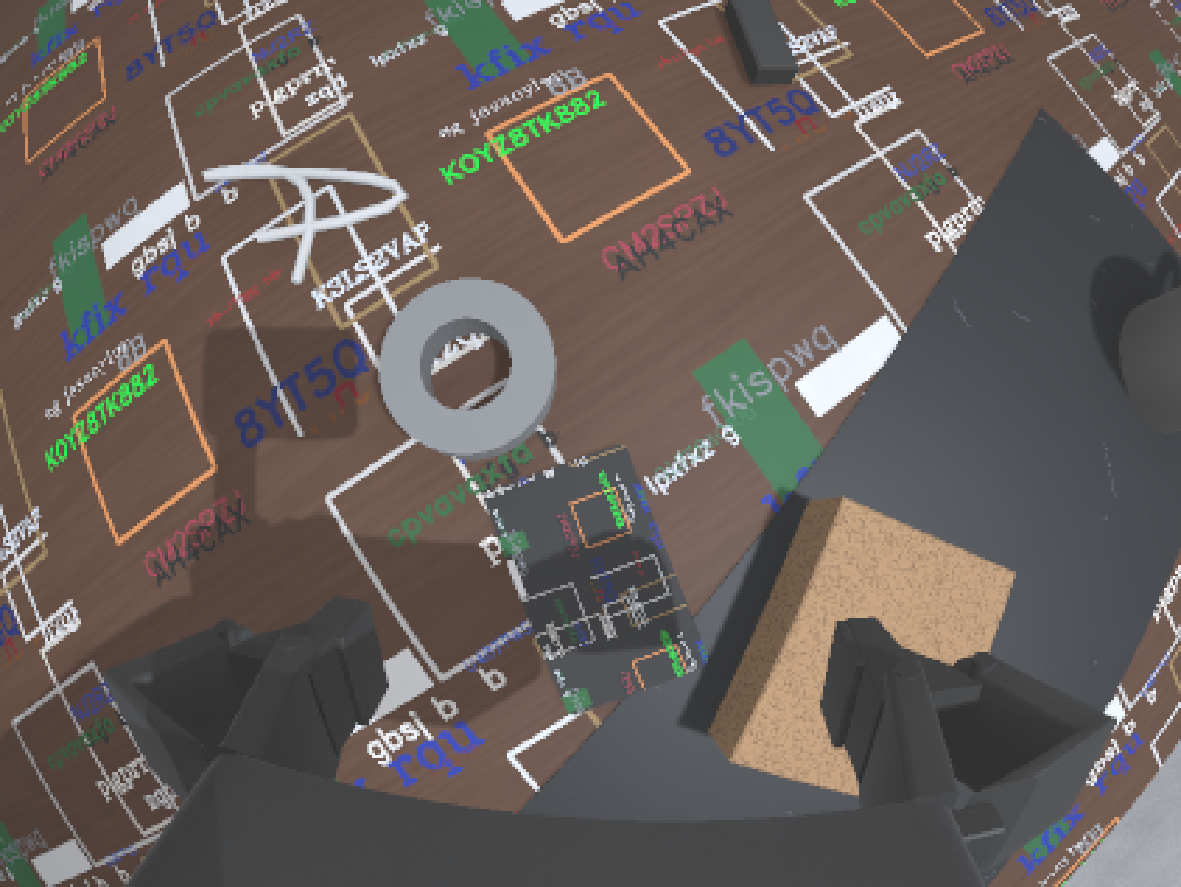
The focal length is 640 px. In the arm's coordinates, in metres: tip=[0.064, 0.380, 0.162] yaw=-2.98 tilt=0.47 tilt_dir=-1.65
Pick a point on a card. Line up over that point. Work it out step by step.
Card: pixel (594, 580)
Going straight down, the gripper lands at: (586, 605)
Gap right in the image ≈ 0.003 m
Gap up in the image ≈ 0.010 m
Image right, in the arm's axes = (cos(yaw), sin(yaw)) = (cos(-2.98), sin(-2.98)) = (-0.987, -0.161)
Image up, in the arm's axes = (-sin(yaw), cos(yaw)) = (0.161, -0.987)
Move = gap right · image right + gap up · image up = 0.003 · (-0.987, -0.161) + 0.010 · (0.161, -0.987) = (-0.001, -0.010) m
Goal = tip + move = (0.064, 0.380) + (-0.001, -0.010) = (0.063, 0.370) m
Length of the move = √((-0.001)² + (-0.010)²) = 0.010 m
Lined up before the move (within 0.02 m)? 0.010 < 0.02, so yes
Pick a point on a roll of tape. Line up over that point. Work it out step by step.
Roll of tape: pixel (446, 325)
Going straight down, the gripper lands at: (586, 605)
Gap right in the image ≈ -0.053 m
Gap up in the image ≈ 0.094 m
Image right, in the arm's axes = (cos(yaw), sin(yaw)) = (cos(-2.98), sin(-2.98)) = (-0.987, -0.161)
Image up, in the arm's axes = (-sin(yaw), cos(yaw)) = (0.161, -0.987)
Move = gap right · image right + gap up · image up = -0.053 · (-0.987, -0.161) + 0.094 · (0.161, -0.987) = (0.067, -0.084) m
Goal = tip + move = (0.064, 0.380) + (0.067, -0.084) = (0.131, 0.296) m
Length of the move = √(0.067² + (-0.084)²) = 0.107 m
Lined up before the move (within 0.02 m)? 0.107 ≥ 0.02, so no
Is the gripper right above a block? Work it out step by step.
Block: pixel (759, 40)
Going straight down, the gripper lands at: (586, 605)
Gap right in the image ≈ 0.067 m
Gap up in the image ≈ 0.240 m
Image right, in the arm's axes = (cos(yaw), sin(yaw)) = (cos(-2.98), sin(-2.98)) = (-0.987, -0.161)
Image up, in the arm's axes = (-sin(yaw), cos(yaw)) = (0.161, -0.987)
Move = gap right · image right + gap up · image up = 0.067 · (-0.987, -0.161) + 0.240 · (0.161, -0.987) = (-0.027, -0.248) m
Goal = tip + move = (0.064, 0.380) + (-0.027, -0.248) = (0.037, 0.132) m
Length of the move = √((-0.027)² + (-0.248)²) = 0.249 m
Lined up (within 0.02 m)? 0.249 ≥ 0.02, so no
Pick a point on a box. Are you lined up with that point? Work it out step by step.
Box: pixel (826, 589)
Going straight down, the gripper lands at: (586, 605)
Gap right in the image ≈ 0.074 m
Gap up in the image ≈ 0.008 m
Image right, in the arm's axes = (cos(yaw), sin(yaw)) = (cos(-2.98), sin(-2.98)) = (-0.987, -0.161)
Image up, in the arm's axes = (-sin(yaw), cos(yaw)) = (0.161, -0.987)
Move = gap right · image right + gap up · image up = 0.074 · (-0.987, -0.161) + 0.008 · (0.161, -0.987) = (-0.072, -0.020) m
Goal = tip + move = (0.064, 0.380) + (-0.072, -0.020) = (-0.008, 0.360) m
Length of the move = √((-0.072)² + (-0.020)²) = 0.075 m
Lined up (within 0.02 m)? 0.075 ≥ 0.02, so no
